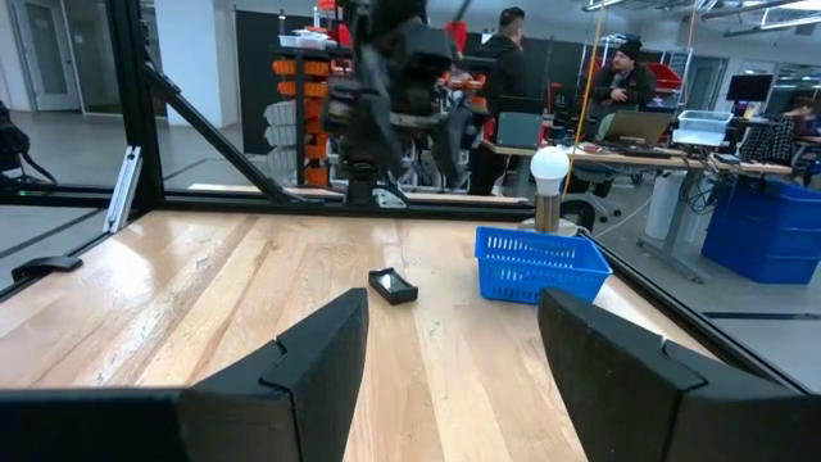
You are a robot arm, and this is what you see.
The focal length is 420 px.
**Question:** After a 0.7 meters push forward along its pointing axis, is the end effector still shy of the small dark rectangle? (Y/N)
**Answer:** N

**Question:** lateral offset of the small dark rectangle from the gripper fingers (metres)? Answer in a sentence.
**Answer:** For the fingers to line up with the small dark rectangle, the hand should shift 0.029 meters to the left.

